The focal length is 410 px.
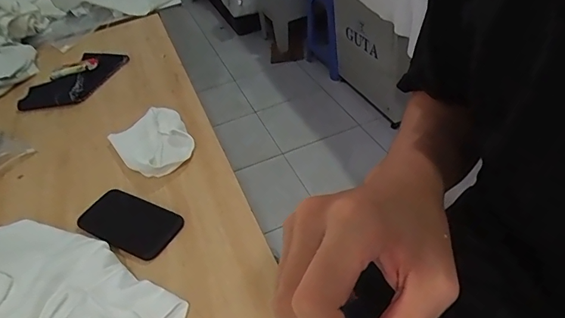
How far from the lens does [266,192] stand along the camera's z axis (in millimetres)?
1805

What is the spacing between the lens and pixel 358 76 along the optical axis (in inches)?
78.45

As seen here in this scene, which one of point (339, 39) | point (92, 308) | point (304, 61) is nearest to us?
point (92, 308)

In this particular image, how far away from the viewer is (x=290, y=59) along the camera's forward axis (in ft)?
8.664

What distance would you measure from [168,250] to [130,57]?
2.073 feet

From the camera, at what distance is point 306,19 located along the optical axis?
2543 mm

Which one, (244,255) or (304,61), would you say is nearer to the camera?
(244,255)

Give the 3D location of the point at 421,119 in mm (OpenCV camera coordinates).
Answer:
(133, -38, 394)

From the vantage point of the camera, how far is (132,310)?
0.480 meters

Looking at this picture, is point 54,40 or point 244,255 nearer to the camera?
point 244,255

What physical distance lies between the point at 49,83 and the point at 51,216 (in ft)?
1.396

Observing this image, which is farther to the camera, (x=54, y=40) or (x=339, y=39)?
(x=339, y=39)

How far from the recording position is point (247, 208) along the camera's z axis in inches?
23.17

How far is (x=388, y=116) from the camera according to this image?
6.049 feet

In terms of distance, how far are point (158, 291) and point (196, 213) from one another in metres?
0.129

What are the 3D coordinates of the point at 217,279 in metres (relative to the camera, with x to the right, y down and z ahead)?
(-0.080, 0.148, 0.506)

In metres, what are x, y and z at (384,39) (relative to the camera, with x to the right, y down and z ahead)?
(0.441, -0.519, 1.790)

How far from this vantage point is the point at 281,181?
1850mm

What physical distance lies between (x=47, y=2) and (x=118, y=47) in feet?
1.147

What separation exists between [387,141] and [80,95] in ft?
4.460

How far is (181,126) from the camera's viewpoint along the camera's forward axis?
743mm

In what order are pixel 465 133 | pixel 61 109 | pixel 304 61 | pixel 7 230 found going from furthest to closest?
pixel 304 61 > pixel 61 109 > pixel 7 230 > pixel 465 133

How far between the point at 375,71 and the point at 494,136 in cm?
156.6
